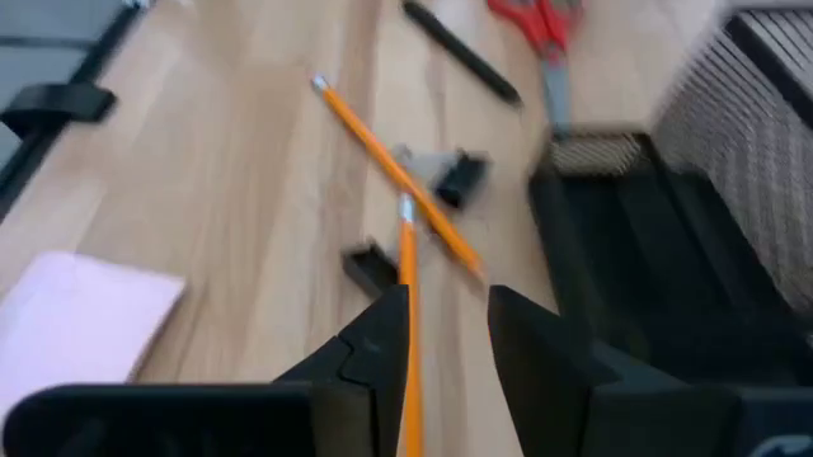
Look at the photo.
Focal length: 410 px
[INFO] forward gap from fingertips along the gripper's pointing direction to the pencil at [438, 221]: 3.8 inches
